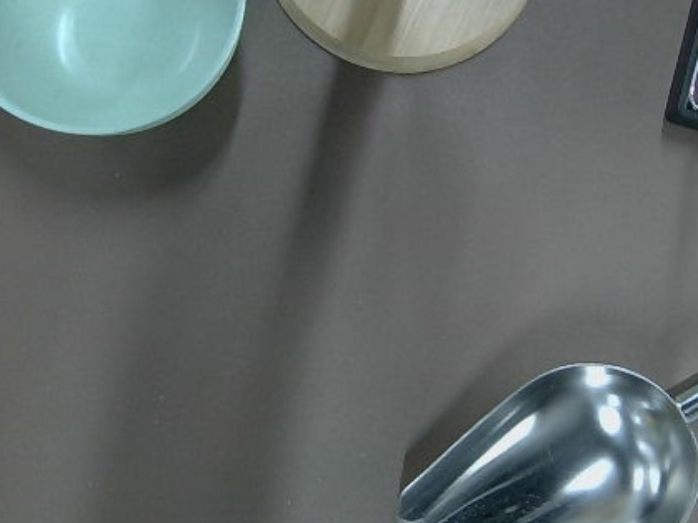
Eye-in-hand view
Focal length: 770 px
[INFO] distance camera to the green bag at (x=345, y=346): Green bag not found.
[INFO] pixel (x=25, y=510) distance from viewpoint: 39.6 cm.
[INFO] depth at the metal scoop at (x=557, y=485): 36.6 cm.
